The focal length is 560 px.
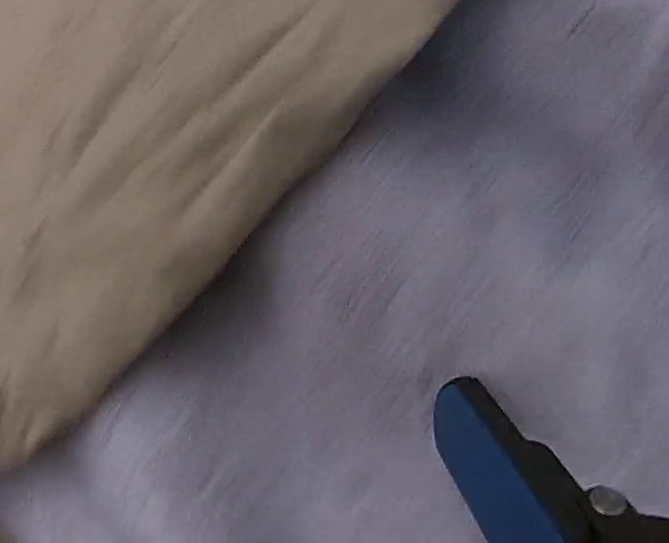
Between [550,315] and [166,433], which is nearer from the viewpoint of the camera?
[550,315]

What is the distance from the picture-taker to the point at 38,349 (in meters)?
0.125

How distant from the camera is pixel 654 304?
92 mm

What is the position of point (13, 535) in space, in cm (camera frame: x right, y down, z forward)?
(-10.2, 9.4, 15.0)

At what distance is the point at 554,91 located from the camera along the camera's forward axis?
0.100 m

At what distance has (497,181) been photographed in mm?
102

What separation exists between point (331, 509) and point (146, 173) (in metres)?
0.084

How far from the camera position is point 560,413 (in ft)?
0.325

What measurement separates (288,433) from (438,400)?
3.4cm

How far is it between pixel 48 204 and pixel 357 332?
0.079 meters

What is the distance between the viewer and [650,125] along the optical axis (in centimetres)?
9.4

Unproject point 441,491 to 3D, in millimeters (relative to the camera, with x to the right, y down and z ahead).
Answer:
(24, 45, 108)

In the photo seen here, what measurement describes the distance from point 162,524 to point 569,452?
10.0 cm

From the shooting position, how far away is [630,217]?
94mm

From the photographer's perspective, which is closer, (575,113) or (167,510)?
(575,113)

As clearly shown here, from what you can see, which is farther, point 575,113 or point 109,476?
point 109,476

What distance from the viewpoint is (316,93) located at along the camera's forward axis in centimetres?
10.2

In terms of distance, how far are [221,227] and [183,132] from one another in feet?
0.071

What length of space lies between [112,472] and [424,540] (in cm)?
8.3

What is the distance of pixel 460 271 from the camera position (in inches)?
4.12

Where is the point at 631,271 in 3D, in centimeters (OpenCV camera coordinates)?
(5.7, 0.1, 9.4)
